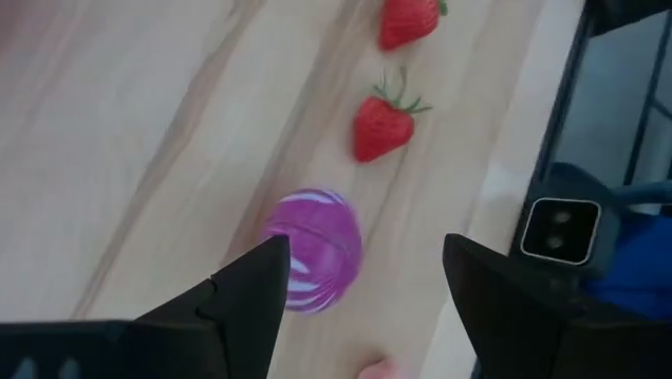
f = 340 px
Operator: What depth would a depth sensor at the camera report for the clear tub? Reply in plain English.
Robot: This image doesn't seem to have a clear tub in it.
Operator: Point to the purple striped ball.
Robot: x=313, y=250
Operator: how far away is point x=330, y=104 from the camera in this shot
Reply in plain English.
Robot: It's roughly 18.8 centimetres from the lens.
